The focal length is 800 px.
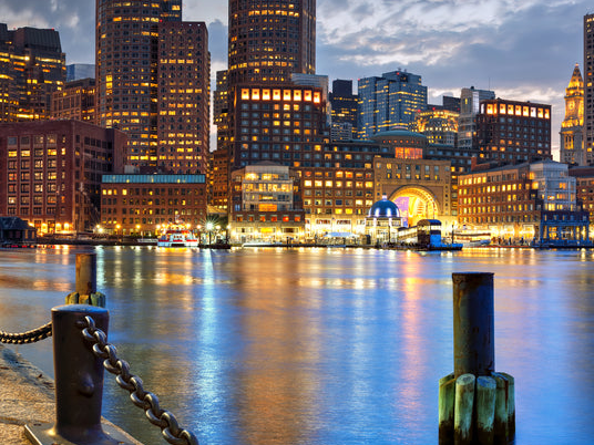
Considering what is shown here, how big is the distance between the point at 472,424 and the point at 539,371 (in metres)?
9.96

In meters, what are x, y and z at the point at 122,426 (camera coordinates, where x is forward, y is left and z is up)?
(13.20, 2.92, -3.43)

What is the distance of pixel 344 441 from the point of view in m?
13.5

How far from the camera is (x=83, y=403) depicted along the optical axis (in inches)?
316

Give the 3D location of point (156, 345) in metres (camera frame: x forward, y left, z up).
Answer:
(24.42, 4.32, -3.82)

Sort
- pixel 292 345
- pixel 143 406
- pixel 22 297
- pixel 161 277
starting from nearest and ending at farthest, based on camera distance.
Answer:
1. pixel 143 406
2. pixel 292 345
3. pixel 22 297
4. pixel 161 277

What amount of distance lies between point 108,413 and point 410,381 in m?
8.18

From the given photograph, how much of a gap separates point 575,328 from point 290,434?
886 inches

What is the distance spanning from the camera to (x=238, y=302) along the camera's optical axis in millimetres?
41955

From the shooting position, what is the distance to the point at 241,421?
14.5m

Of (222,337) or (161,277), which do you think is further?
(161,277)

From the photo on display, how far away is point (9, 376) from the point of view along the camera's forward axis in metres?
13.6

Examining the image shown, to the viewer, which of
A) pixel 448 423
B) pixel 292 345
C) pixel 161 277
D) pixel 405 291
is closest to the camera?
pixel 448 423

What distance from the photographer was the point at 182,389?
57.3 ft

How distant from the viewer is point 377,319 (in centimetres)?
3500

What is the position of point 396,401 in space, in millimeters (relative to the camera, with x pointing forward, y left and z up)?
(17247, -2042, -3757)

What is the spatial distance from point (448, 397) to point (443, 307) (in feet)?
97.1

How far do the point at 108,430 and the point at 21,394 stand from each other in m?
2.98

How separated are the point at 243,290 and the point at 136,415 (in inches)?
1473

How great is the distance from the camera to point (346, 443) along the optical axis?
13.4 metres

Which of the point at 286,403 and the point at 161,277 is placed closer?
the point at 286,403

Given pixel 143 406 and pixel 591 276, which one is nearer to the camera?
pixel 143 406

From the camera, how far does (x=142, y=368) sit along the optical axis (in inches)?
792
